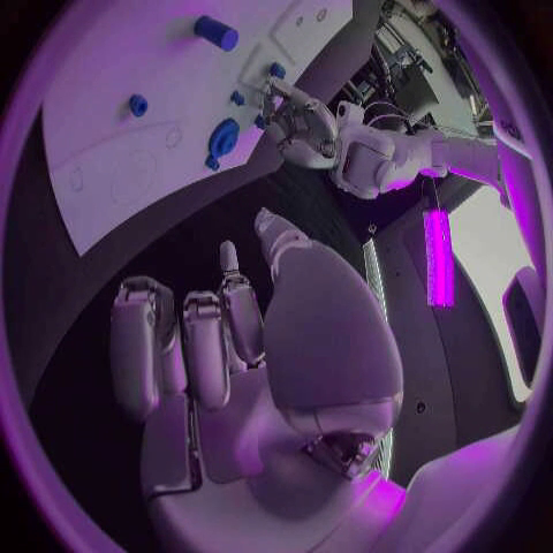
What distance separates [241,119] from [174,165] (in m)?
0.136

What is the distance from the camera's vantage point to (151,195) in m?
0.172

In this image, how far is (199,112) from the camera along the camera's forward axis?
0.465 feet

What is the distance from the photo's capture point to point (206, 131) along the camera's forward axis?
0.180 m

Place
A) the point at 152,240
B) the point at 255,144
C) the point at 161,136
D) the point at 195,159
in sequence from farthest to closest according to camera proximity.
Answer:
the point at 255,144
the point at 152,240
the point at 195,159
the point at 161,136

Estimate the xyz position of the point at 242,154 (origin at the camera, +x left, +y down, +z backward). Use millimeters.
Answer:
(73, -238, -329)

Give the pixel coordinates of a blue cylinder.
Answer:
(214, 31)

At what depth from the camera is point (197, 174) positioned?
0.791ft

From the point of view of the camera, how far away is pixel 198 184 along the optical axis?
285 millimetres

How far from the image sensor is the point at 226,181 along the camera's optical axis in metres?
0.384

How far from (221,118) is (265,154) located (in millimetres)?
314

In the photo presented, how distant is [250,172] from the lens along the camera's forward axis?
48.2 cm

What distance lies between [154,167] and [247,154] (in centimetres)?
26.0

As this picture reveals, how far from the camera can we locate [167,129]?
123mm

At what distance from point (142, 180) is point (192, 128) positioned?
85 mm

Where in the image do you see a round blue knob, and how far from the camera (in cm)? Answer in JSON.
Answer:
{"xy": [222, 139], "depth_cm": 20.6}

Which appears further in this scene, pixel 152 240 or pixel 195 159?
pixel 152 240

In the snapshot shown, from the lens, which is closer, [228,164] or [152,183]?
[152,183]

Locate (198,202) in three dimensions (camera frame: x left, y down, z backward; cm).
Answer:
(18.0, -14.6, -33.6)
